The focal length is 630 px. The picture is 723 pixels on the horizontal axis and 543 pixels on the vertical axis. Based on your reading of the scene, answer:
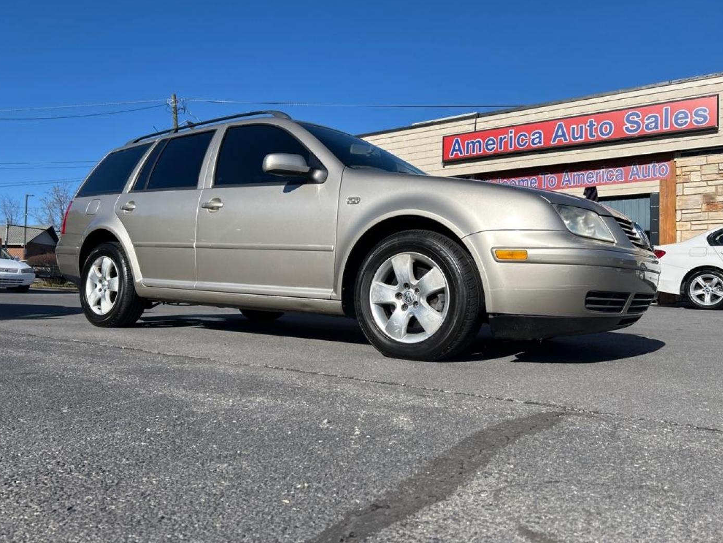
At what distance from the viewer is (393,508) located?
1.52m

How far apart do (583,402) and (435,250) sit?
1.29 m

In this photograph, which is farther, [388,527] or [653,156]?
[653,156]

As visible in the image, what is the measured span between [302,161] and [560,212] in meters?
1.65

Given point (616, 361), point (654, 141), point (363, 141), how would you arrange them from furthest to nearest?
point (654, 141), point (363, 141), point (616, 361)

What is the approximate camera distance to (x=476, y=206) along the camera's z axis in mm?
3539

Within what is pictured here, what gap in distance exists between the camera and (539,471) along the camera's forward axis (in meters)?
1.76

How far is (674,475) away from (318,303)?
8.67ft

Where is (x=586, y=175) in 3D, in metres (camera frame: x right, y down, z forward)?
(5.77, -2.46, 16.06)

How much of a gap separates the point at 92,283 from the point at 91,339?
1.19m

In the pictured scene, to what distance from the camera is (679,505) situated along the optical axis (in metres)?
1.55

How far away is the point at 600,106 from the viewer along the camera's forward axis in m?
15.5

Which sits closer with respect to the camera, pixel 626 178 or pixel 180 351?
pixel 180 351

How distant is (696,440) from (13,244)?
265ft

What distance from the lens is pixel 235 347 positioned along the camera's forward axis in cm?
418

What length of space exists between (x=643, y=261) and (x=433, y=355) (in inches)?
55.7

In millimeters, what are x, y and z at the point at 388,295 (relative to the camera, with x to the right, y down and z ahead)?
(163, 147, 3786)

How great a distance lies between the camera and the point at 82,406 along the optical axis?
2.52m

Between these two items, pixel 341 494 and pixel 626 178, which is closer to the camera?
pixel 341 494

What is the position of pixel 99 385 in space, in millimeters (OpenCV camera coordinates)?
(-1207, 524, 2911)

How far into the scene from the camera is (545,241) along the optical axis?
3363 mm

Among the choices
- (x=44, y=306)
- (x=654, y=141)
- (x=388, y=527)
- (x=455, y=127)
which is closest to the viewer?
(x=388, y=527)

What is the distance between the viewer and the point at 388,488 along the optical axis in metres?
1.65
